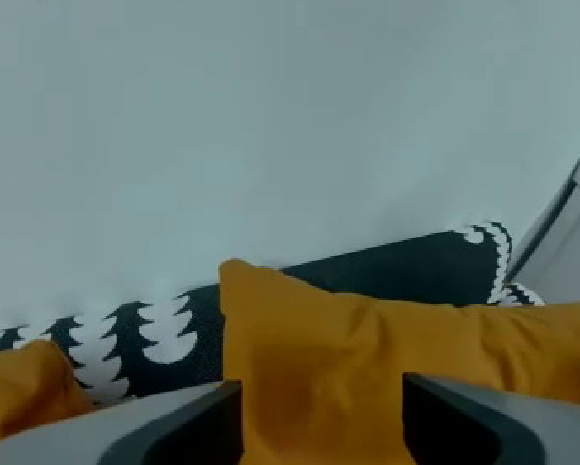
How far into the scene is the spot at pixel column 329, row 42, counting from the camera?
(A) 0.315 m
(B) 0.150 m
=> (B) 0.150 m
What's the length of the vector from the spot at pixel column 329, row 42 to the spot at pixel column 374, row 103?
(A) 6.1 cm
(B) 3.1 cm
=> (A) 6.1 cm
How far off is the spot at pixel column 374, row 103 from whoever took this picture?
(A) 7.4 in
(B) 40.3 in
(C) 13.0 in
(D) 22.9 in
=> (A) 7.4 in
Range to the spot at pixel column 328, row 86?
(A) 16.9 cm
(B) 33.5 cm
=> (A) 16.9 cm
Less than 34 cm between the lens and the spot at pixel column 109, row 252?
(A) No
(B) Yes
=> (B) Yes
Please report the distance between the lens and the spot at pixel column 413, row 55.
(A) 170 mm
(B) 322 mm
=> (A) 170 mm
